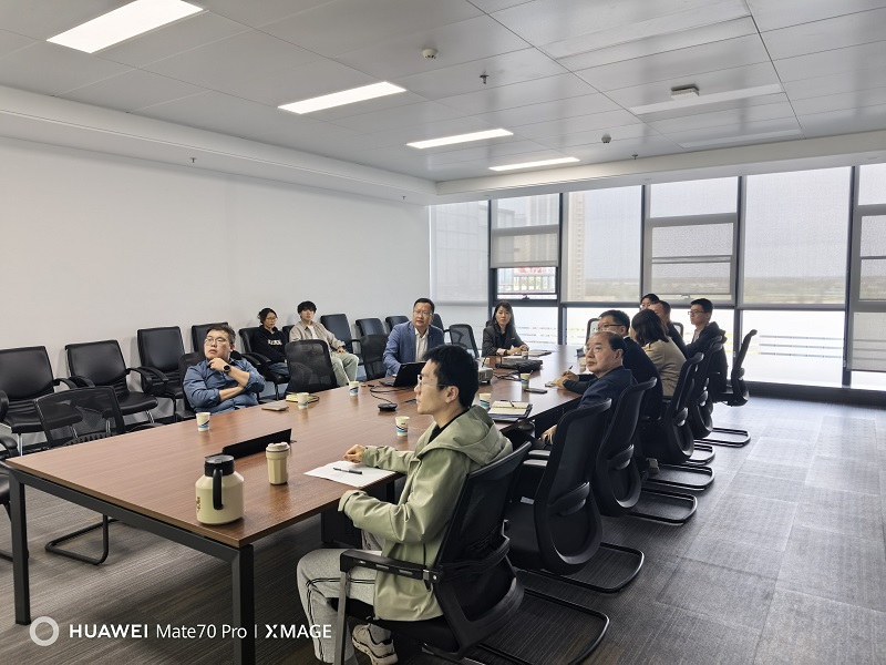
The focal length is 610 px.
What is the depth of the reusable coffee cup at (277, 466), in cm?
236.9
